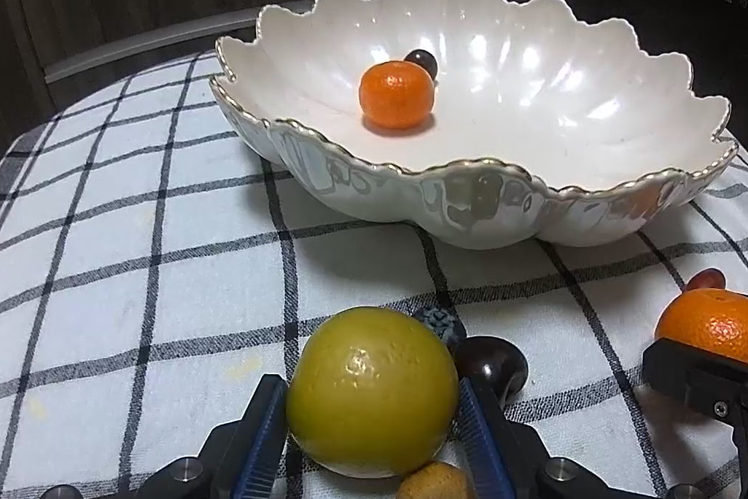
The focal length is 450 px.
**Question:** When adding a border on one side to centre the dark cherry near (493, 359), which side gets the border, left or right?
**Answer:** right

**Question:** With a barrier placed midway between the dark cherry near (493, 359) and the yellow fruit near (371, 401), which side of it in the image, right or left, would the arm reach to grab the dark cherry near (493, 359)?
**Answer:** right

